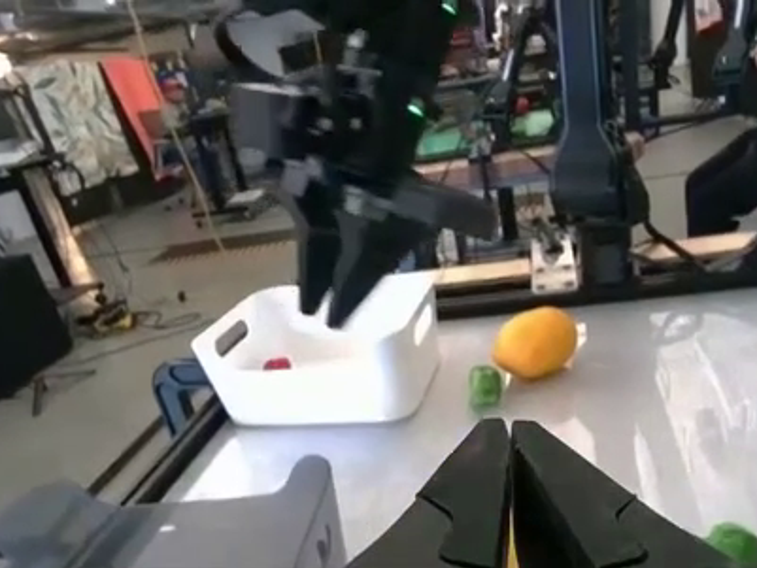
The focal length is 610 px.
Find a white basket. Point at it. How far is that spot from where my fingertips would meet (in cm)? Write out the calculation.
Where the fingertips would meet: pixel (514, 452), depth ≈ 11.0 cm
White basket: pixel (359, 378), depth ≈ 48.5 cm
Forward = object depth − fingertip depth = 48.5 − 11.0 = 37.5 cm
Right of the fingertips ≈ -8.7 cm
Down from the fingertips ≈ 0.7 cm
Total distance = √(forward² + right² + down²) = √(37.5² + (-8.7)² + 0.7²) = 38.5 cm
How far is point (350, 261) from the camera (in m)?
0.35
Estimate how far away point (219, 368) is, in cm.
51.0
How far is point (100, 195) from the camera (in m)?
4.19
